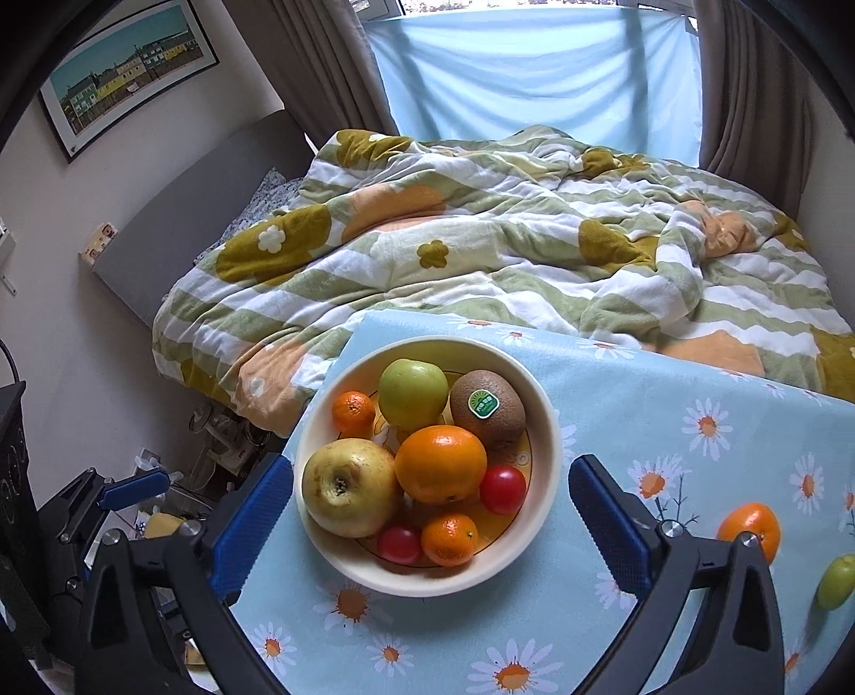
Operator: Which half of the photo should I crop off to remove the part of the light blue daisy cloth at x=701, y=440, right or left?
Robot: Right
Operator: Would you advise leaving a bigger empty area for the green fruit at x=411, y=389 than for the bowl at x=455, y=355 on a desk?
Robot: No
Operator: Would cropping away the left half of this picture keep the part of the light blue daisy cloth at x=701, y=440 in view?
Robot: Yes
